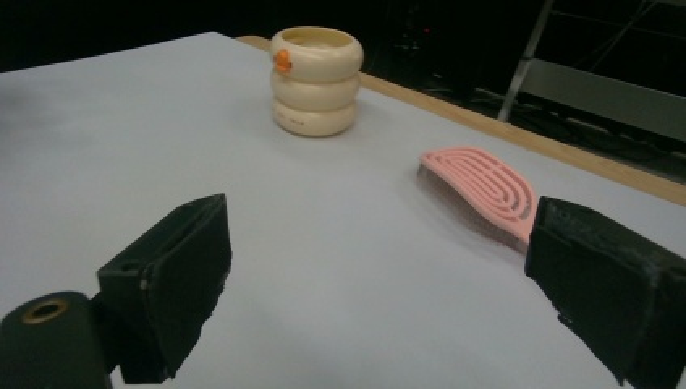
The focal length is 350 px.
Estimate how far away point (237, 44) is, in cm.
63.2
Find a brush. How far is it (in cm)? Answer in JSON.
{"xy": [486, 190], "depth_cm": 30.2}
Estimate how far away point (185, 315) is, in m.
0.070
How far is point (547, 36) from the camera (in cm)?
161.0
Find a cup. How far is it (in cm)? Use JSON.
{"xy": [317, 81], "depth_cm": 36.4}
